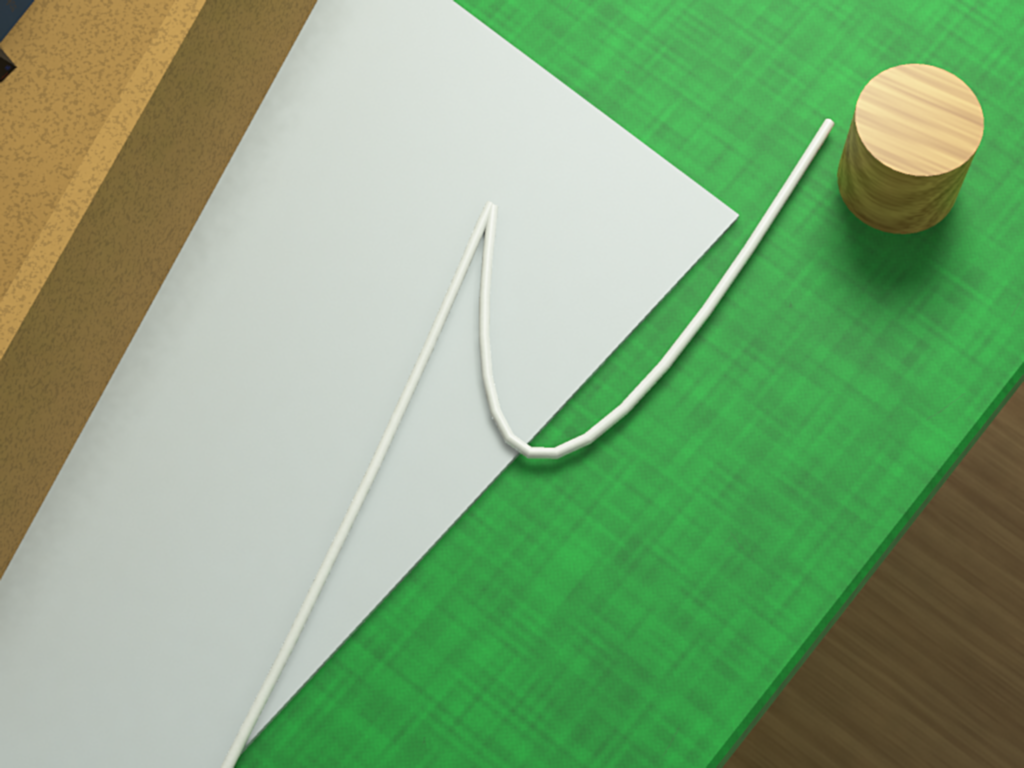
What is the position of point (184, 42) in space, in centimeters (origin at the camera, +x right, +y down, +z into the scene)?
(-8.6, -9.0, 54.0)

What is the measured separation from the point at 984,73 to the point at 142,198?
0.841 feet

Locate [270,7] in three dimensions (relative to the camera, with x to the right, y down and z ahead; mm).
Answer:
(-70, -109, 593)

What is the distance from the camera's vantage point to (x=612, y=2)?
0.634 metres

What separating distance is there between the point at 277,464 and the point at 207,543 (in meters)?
0.029

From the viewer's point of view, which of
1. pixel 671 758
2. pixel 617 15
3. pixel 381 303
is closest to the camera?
pixel 671 758

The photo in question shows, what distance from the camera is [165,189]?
22.35 inches

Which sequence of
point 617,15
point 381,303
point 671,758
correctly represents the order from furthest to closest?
1. point 617,15
2. point 381,303
3. point 671,758

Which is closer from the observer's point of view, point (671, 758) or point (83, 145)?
point (671, 758)

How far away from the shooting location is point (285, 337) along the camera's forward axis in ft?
1.929

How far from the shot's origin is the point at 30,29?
24.57 inches

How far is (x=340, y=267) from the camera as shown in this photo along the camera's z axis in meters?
0.596

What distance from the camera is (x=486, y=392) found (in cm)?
57.9

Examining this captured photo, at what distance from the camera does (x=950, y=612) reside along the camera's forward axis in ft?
4.133

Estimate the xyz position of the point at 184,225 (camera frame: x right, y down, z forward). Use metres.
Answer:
(-0.094, -0.046, 0.593)

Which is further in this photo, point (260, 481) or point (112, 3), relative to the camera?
point (112, 3)

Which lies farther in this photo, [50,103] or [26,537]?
[50,103]

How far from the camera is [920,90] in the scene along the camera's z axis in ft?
1.904

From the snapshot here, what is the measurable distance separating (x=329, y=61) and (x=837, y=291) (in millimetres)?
168

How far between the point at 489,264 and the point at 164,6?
13.2cm

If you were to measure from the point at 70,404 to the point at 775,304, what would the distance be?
0.661 feet

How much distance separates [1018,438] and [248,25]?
83.4 centimetres

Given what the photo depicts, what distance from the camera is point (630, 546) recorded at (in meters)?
0.566
